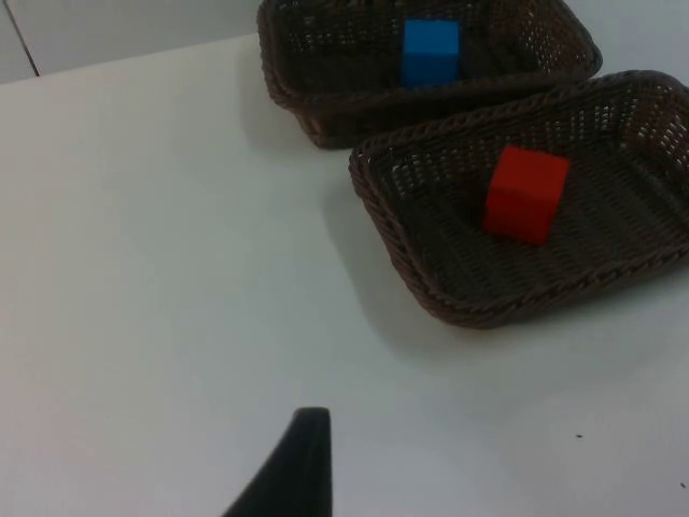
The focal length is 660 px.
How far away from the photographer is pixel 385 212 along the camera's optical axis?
1.537ft

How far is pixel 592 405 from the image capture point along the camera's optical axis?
1.434 feet

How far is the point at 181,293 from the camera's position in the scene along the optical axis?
0.508 metres

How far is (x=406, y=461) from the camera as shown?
0.415 meters

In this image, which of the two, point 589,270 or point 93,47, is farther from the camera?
point 93,47

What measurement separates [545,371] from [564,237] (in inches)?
4.65

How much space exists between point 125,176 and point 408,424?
346 millimetres

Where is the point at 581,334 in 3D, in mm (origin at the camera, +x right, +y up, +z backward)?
(166, -45, -474)

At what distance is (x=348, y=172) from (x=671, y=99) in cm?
27.4

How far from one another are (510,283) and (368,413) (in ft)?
0.476

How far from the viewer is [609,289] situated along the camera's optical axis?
439mm

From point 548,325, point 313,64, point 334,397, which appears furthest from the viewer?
point 313,64

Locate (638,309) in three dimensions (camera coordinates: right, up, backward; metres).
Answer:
(0.212, -0.028, -0.486)

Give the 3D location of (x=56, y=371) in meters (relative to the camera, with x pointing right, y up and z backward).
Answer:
(-0.204, -0.070, -0.466)

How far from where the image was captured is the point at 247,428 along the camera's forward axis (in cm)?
43.3

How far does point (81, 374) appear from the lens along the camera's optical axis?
1.520 ft

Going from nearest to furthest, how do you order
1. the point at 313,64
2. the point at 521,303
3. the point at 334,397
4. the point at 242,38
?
the point at 521,303, the point at 334,397, the point at 313,64, the point at 242,38

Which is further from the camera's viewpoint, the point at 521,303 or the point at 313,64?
the point at 313,64

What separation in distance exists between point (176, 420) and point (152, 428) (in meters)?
0.015

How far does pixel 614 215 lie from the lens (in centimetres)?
53.0

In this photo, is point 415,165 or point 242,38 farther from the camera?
point 242,38

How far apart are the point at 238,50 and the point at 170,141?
16.4cm

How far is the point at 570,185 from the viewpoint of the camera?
55.4 cm
